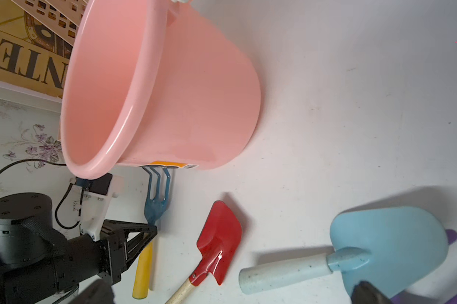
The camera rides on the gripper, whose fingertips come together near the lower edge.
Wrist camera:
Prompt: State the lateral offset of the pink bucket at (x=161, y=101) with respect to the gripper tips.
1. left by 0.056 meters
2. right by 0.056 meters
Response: 1

